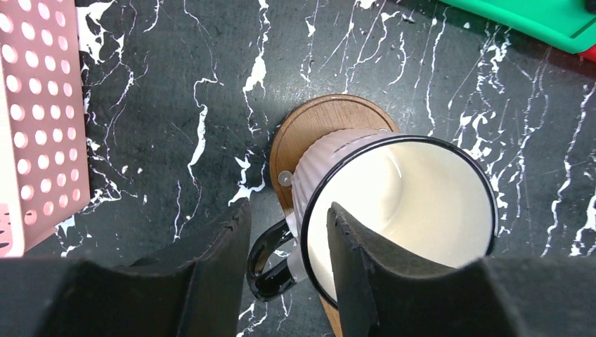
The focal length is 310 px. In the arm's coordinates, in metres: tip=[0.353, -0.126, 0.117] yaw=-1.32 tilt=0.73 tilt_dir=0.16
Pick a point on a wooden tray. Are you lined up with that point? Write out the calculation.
Wooden tray: at (334, 112)
Going straight down, the gripper lands at: (281, 180)
Gap right in the picture: about 0.037 m
Gap up in the picture: about 0.049 m
Picture right, in the arm's axes = (cos(yaw), sin(yaw)) = (cos(-1.32), sin(-1.32)) = (0.248, -0.969)
Picture up, in the arm's axes = (-sin(yaw), cos(yaw)) = (0.969, 0.248)
Move = gap right * picture right + gap up * picture up = 0.037 * (0.248, -0.969) + 0.049 * (0.969, 0.248) = (0.057, -0.024) m
New position = tip + move = (0.353, -0.126) + (0.057, -0.024) = (0.410, -0.150) m
Distance to move = sqrt(0.057^2 + (-0.024)^2) = 0.062 m
Lined up (within 0.02 m)? 0.062 >= 0.02, so no
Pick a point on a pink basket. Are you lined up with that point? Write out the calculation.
Pink basket: at (44, 175)
Going straight down, the gripper lands at: (281, 180)
Gap right in the picture: about -0.144 m
Gap up in the picture: about 0.011 m
Picture right, in the arm's axes = (cos(yaw), sin(yaw)) = (cos(-1.32), sin(-1.32)) = (0.248, -0.969)
Picture up, in the arm's axes = (-sin(yaw), cos(yaw)) = (0.969, 0.248)
Move = gap right * picture right + gap up * picture up = -0.144 * (0.248, -0.969) + 0.011 * (0.969, 0.248) = (-0.025, 0.142) m
New position = tip + move = (0.353, -0.126) + (-0.025, 0.142) = (0.328, 0.016) m
Distance to move = sqrt((-0.025)^2 + 0.142^2) = 0.144 m
Lined up (within 0.02 m)? 0.144 >= 0.02, so no
